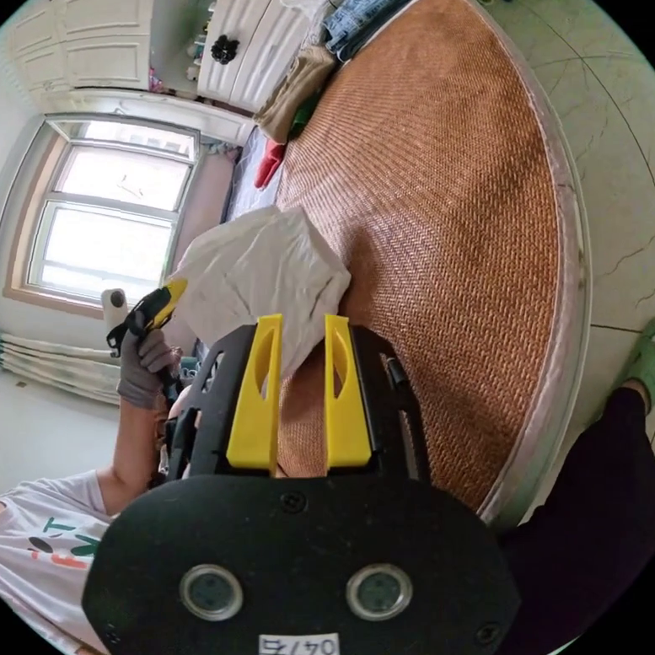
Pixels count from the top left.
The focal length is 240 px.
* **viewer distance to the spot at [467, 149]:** 5 inches
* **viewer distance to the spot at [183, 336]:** 70 inches
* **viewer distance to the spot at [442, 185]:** 6 inches
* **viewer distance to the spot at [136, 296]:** 70 inches
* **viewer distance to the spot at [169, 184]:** 66 inches
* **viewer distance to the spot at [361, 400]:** 3 inches
